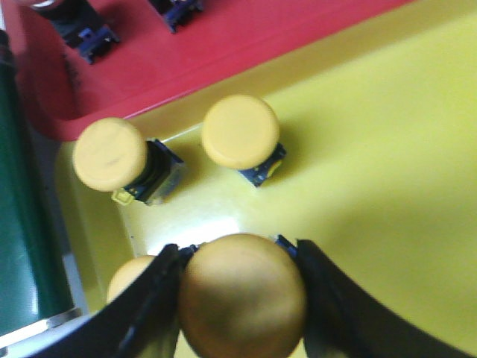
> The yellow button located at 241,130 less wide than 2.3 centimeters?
no
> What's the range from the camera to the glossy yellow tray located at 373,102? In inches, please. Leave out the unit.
9.8
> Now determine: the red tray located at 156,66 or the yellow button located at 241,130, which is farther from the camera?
red tray
